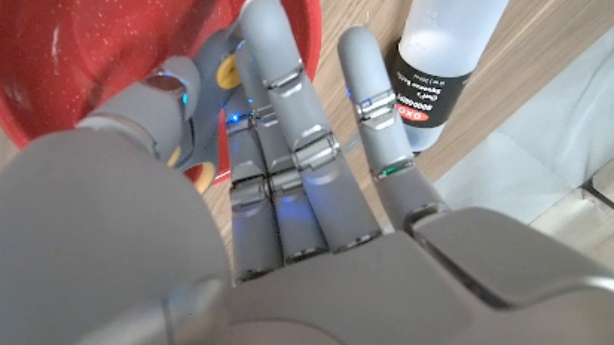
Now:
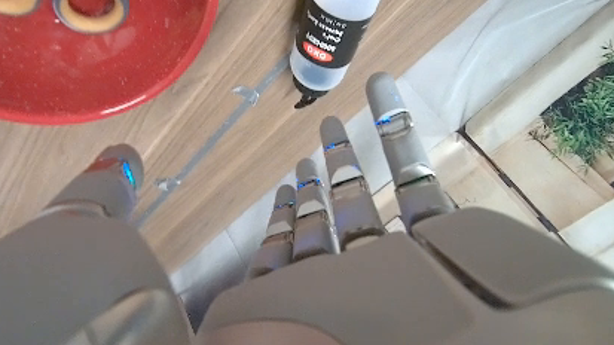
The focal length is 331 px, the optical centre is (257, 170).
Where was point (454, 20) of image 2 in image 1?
[558, 63]
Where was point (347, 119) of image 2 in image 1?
[437, 176]
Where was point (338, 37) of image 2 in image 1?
[435, 96]
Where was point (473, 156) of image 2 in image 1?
[610, 217]
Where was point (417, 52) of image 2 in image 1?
[515, 101]
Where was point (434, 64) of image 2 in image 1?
[539, 112]
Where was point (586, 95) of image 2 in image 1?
out of view
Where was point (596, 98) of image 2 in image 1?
out of view
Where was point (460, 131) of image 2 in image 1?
[585, 187]
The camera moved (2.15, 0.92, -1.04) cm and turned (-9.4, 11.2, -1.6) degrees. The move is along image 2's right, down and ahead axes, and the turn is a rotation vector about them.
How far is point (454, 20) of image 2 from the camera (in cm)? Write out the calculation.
Match in image 1: (558, 63)
Lens distortion: small, but non-square pixels can throw off triangulation
Depth by eye ≈ 49.7 cm
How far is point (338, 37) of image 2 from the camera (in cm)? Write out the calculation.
Match in image 1: (435, 96)
Lens distortion: small, but non-square pixels can throw off triangulation
Depth by eye ≈ 28.7 cm
